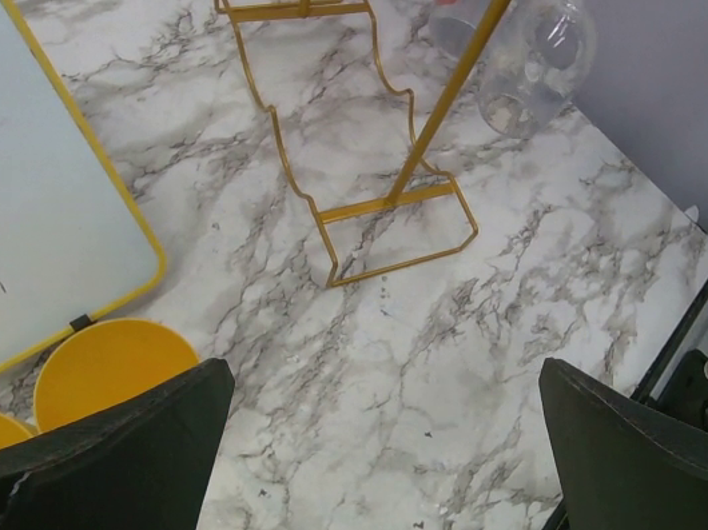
What's the straight-line gap from fingertip to the yellow cup located at (115, 359)?
The yellow cup located at (115, 359) is located 23.9 centimetres from the end effector's fingertips.

